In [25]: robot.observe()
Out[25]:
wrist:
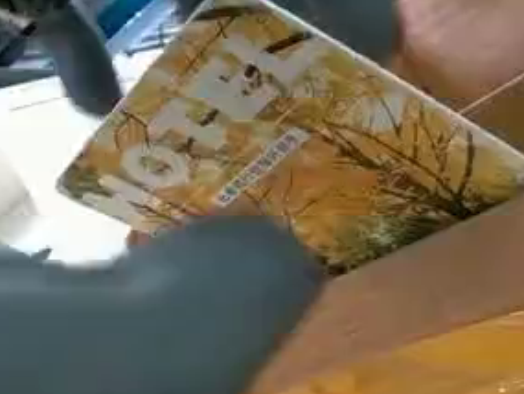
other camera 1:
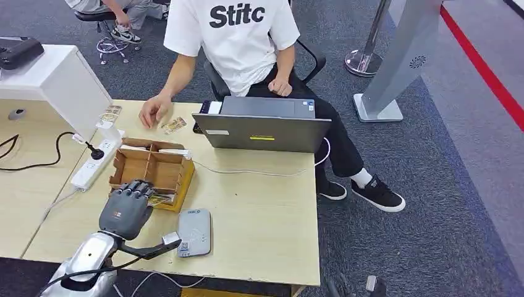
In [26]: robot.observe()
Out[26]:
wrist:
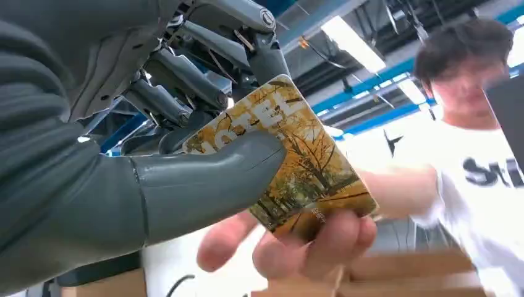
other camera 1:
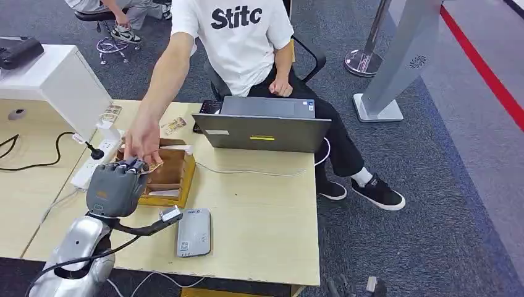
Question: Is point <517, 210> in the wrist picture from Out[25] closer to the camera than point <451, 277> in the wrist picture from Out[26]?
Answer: Yes

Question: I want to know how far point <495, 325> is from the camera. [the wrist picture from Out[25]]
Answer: Around 0.118 m

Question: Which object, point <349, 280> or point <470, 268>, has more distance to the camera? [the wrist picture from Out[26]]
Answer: Point <349, 280>

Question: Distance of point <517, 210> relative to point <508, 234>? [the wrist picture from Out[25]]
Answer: Around 0.004 m

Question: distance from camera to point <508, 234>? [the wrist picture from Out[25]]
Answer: Around 0.112 m

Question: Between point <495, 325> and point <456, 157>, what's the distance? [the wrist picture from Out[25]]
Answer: Around 0.027 m

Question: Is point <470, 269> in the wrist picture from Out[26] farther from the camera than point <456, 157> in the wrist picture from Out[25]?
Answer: Yes

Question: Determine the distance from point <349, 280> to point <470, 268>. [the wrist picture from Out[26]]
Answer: Around 0.087 m

